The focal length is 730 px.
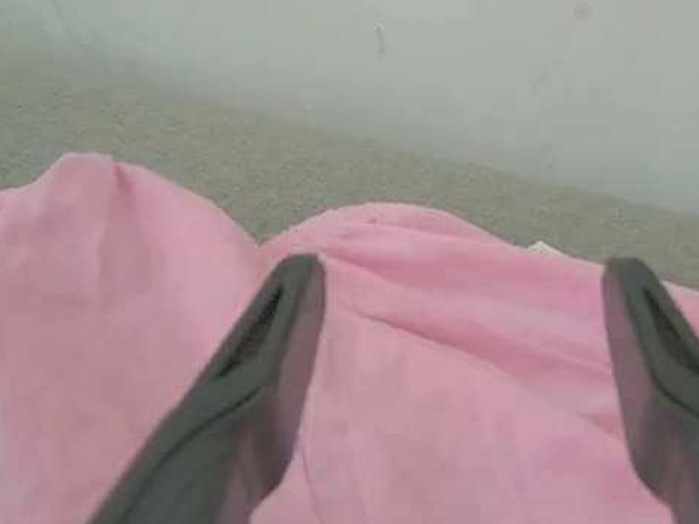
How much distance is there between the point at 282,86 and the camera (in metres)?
0.535

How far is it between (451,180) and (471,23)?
0.132 metres

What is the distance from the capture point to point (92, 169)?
0.822ft

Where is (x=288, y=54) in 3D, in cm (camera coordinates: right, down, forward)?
(-4.3, -14.4, 51.3)

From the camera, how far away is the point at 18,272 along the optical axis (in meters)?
0.217

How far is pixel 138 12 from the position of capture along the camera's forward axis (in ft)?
1.784

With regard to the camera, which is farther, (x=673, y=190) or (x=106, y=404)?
(x=673, y=190)

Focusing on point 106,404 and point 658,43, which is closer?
point 106,404

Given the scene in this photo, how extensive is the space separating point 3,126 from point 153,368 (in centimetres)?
23.7

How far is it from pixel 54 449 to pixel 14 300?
0.150 feet

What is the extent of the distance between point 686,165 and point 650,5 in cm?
11.2

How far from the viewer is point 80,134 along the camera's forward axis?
0.385 metres

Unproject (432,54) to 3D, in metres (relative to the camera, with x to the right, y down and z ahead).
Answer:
(0.052, -0.134, 0.462)

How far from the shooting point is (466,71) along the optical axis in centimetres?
46.0

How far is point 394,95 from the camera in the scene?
49.8 cm

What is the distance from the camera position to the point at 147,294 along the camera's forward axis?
0.731ft

